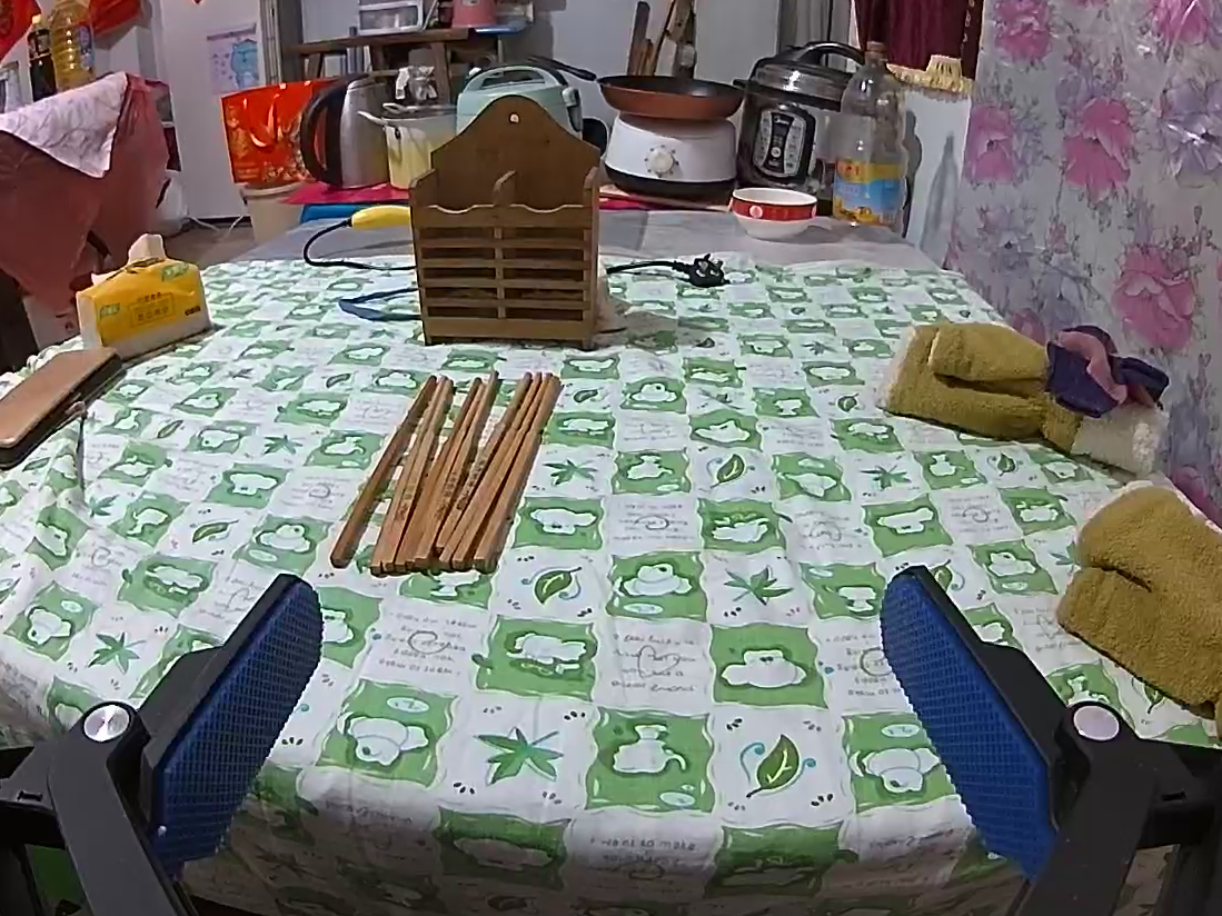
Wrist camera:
Question: Which one is less deep in the scene, the yellow tissue pack or the thin wooden chopstick near 401,437?
A. the thin wooden chopstick
B. the yellow tissue pack
Answer: A

Question: How broad is the slatted wooden utensil holder?
A. 14.4cm
B. 6.8cm
C. 30.3cm
D. 3.2cm
Answer: A

